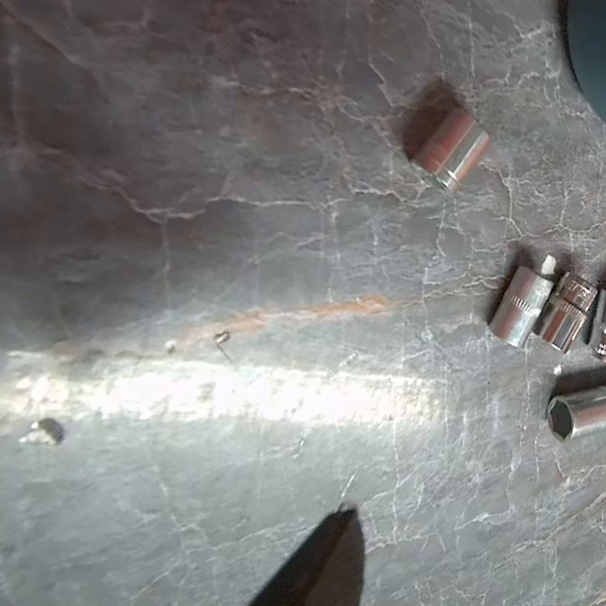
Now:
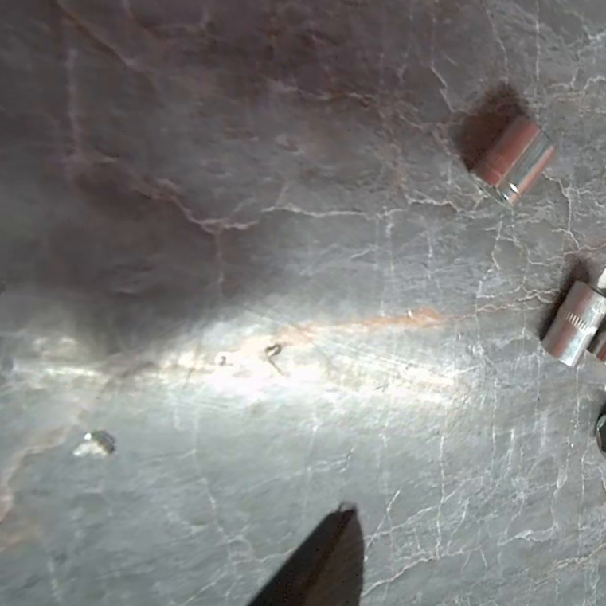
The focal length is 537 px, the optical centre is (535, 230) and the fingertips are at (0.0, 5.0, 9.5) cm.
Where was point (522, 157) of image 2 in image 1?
[458, 146]
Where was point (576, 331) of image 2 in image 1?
[520, 313]
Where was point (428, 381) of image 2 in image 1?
[378, 366]
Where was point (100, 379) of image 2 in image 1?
[47, 367]
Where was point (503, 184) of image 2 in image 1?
[442, 172]
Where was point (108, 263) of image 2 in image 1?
[54, 252]
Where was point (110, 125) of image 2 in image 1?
[53, 118]
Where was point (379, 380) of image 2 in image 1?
[329, 365]
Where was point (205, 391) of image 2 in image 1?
[154, 378]
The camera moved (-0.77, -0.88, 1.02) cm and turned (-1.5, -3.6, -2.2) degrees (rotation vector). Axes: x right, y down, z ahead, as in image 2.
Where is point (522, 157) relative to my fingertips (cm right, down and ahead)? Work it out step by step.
Same point in image 1: (458, 146)
Lens distortion: small
Corrected for the turn = (458, 146) rotated by (1.5, 3.6, 2.2) degrees = (495, 130)
Shift in x = 495 - 522 = -27 px
Pixels from centre = 495 - 535 = -40 px
Depth = (focal length · move right - pixels from centre · move ahead) / shift = (537 · (-0.77) - (-40) · 1.02) / (-27) = (-413.49 - (-40.8)) / (-27) = -372.69 / (-27) = 13.8 cm
Right of the camera = (x - centre x) · depth / focal length = (522 - 535) · 13.8 / 537 = -0.3 cm
Down from the camera = (y - centre y) · depth / focal length = (157 - 230) · 13.8 / 537 = -1.9 cm
From the fingertips = (right, down, depth) - fingertips = (-0.3, -1.9, 13.8) - (0.0, 5.0, 9.5) = (-0.3, -6.9, 4.3) cm
Would the fingertips close on that exact spot? no
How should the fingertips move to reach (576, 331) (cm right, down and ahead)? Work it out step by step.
Same point in image 1: (520, 313)
Lens distortion: small
Corrected for the turn = (520, 313) rotated by (1.5, 3.6, 2.2) degrees = (551, 299)
Shift in y = 299 - 331 = -32 px
Pixels from centre = 299 - 230 = 69 px
Depth = (focal length · move down - pixels from centre · move ahead) / shift = (537 · (-0.88) - 69 · 1.02) / (-32) = (-472.56 - 70.38) / (-32) = -542.94 / (-32) = 17.0 cm
Right of the camera ≈ 1.3 cm
Down from the camera ≈ 3.0 cm
From the fingertips = (right, down, depth) - fingertips = (1.3, 3.0, 17.0) - (0.0, 5.0, 9.5) = (1.3, -2.0, 7.5) cm
Would the fingertips close on that exact spot? no
